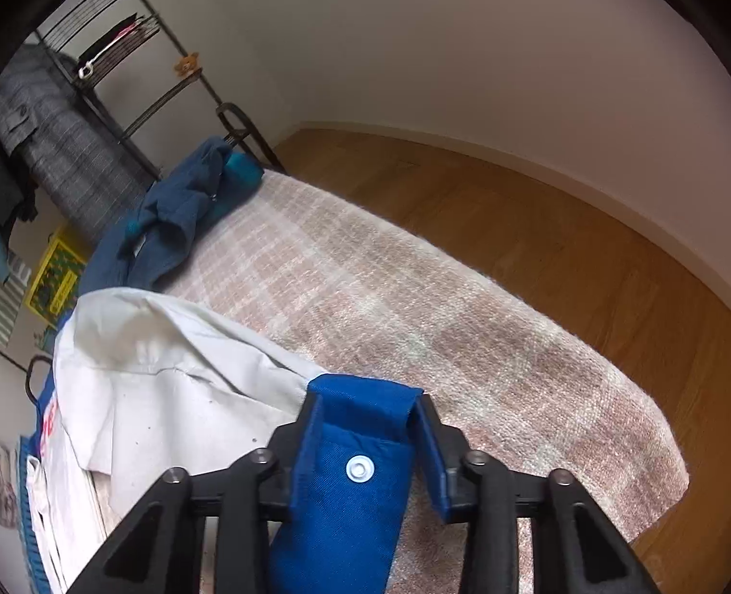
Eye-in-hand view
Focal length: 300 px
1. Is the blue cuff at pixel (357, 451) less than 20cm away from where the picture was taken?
Yes
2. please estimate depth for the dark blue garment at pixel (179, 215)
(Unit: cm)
Approx. 25cm
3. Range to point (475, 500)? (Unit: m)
Approx. 0.06m
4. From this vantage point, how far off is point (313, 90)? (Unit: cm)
Approx. 101cm
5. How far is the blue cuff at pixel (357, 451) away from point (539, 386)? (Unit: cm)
Approx. 8cm
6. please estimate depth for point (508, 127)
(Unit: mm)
Approx. 584mm
